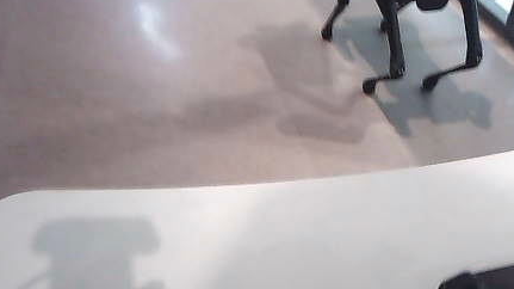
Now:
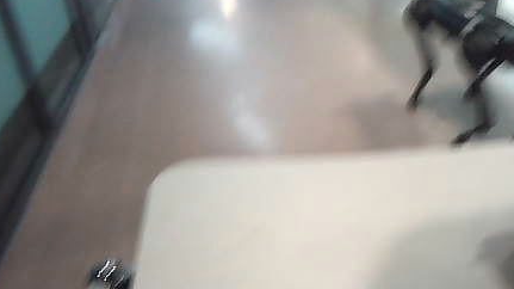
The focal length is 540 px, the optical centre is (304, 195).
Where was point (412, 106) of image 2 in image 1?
[325, 37]
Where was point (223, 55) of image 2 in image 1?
out of view
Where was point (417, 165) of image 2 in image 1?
[314, 200]
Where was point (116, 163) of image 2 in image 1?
out of view
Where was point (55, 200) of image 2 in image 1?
out of view
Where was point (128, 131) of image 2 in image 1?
out of view
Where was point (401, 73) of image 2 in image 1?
out of view
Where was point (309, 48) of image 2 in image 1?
out of view
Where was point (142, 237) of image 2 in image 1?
out of view
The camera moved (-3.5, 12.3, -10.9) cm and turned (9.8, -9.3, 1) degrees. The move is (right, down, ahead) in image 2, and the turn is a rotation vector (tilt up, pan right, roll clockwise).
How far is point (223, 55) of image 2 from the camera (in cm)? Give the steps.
In image 1: out of view, so can't triangulate
Depth by eye ≈ 297.8 cm
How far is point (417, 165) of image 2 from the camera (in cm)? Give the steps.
In image 1: (314, 200)
Lens distortion: small
With the camera's turn undone = (314, 200) rotated by (-9.8, 9.3, -1) degrees = (405, 294)
Disparity in y = 294 − 165 = 129 px
Pixels from centre = 294 − 195 = 99 px
Depth = (focal length × move down − pixels from centre × move ahead) / disparity = (540 × 12.3 − 99 × (-10.9)) / 129 = (6642 − (-1079.1)) / 129 = 7721.1 / 129 = 59.9 cm
